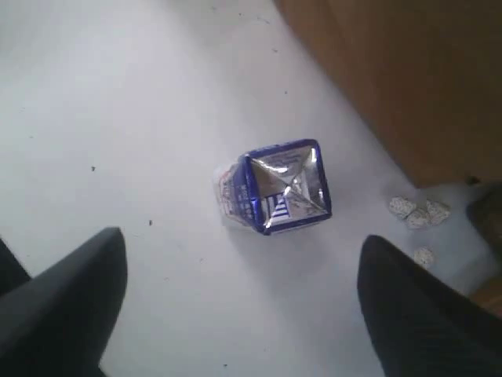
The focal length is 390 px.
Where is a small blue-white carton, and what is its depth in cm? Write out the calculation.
Pixel: (278, 188)
Edges: (262, 147), (281, 230)
Size in the image = sqrt((281 - 262)^2 + (230 - 147)^2) = 85 px
Actual size: about 4.4 cm
Depth = focal length * actual size / size in the image = 390 * 4.4 / 85 = 20.2 cm
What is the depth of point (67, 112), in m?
0.294
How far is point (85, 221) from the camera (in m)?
0.285
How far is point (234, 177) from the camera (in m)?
0.221
